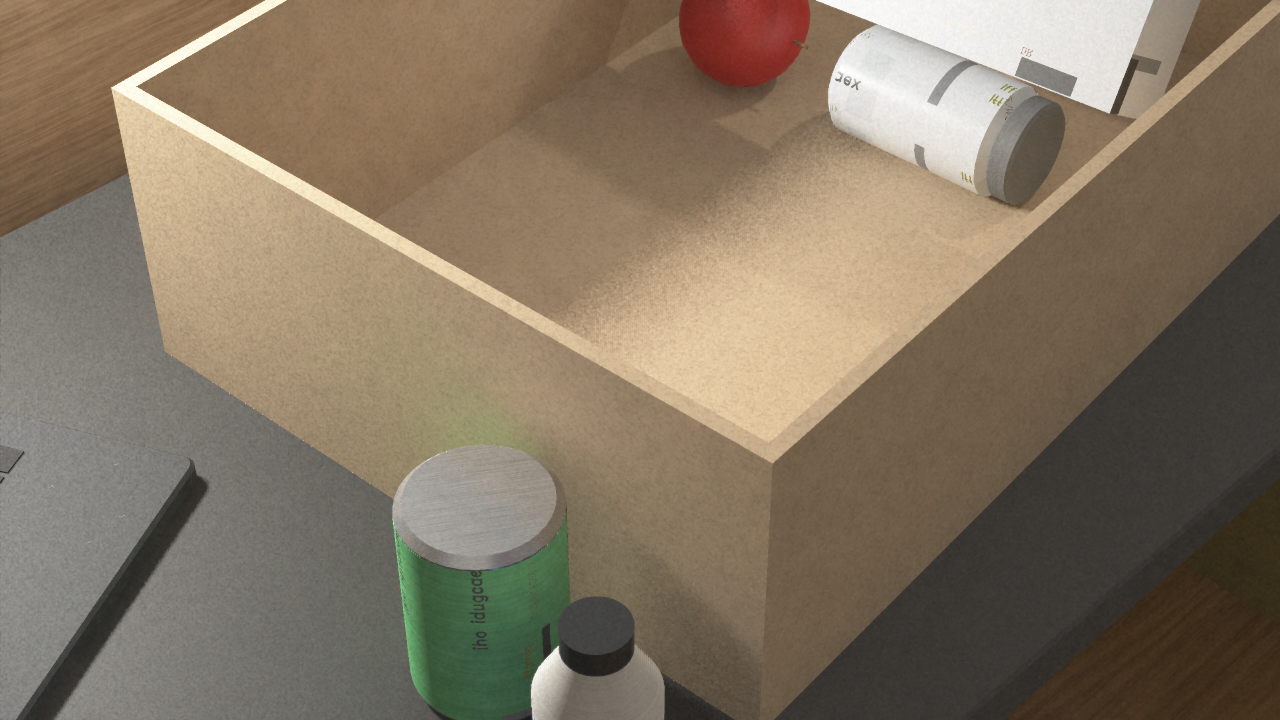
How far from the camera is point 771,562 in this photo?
890mm

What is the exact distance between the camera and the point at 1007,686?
38.84 inches

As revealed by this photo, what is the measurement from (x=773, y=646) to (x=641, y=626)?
0.075m

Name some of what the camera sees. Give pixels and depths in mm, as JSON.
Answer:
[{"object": "can", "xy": [481, 577], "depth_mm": 897}]

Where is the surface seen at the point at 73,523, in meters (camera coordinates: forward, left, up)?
(1.044, 0.273, -0.079)

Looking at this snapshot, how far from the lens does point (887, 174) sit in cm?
126.2

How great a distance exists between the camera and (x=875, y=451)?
92.5 cm

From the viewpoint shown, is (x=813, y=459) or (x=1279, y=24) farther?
(x=1279, y=24)

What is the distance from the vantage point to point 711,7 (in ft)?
4.190

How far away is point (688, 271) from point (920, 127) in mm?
157

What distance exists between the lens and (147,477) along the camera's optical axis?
3.502 feet

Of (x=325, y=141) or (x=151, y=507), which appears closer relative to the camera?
(x=151, y=507)

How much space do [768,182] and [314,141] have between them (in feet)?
0.876

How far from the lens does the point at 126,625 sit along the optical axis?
1.012m

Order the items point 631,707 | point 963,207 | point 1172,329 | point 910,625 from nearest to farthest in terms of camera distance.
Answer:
point 631,707 → point 910,625 → point 1172,329 → point 963,207

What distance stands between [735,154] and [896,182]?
3.80 inches

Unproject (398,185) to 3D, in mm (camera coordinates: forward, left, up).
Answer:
(1237, 138, 100)

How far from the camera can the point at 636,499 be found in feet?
3.041
